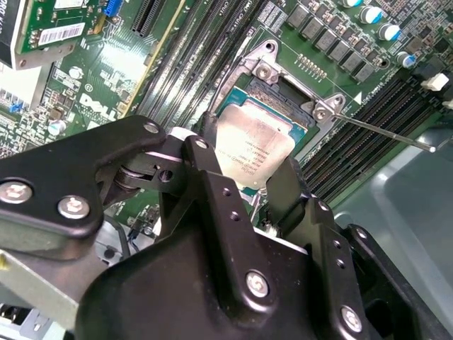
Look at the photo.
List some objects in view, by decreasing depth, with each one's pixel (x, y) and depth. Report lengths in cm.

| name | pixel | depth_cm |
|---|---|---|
| blue connector | [16, 108] | 18.8 |
| black expansion slot | [400, 107] | 17.9 |
| green motherboard | [164, 61] | 17.0 |
| silver cylindrical capacitor | [405, 59] | 15.9 |
| white plastic connector | [439, 81] | 15.4 |
| black expansion slot | [147, 15] | 15.3 |
| silver cylindrical capacitor | [388, 32] | 15.2 |
| silver cylindrical capacitor | [369, 15] | 14.8 |

